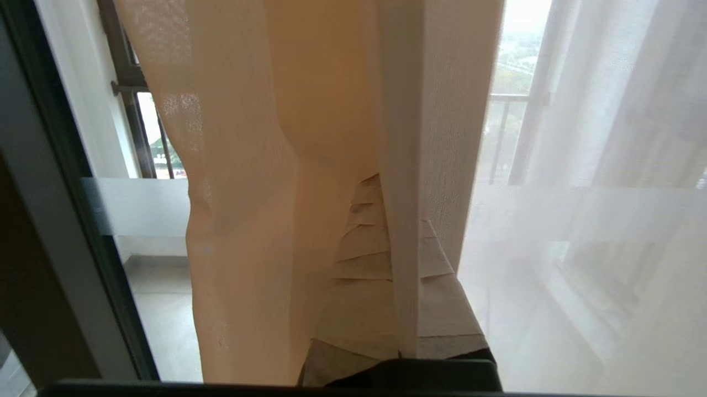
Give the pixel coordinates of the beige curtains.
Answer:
[260, 165]

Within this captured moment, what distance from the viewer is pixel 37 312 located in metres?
0.360

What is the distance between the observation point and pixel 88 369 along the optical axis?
0.416 m

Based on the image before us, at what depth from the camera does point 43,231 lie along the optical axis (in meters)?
0.345

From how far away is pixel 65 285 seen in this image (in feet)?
1.222
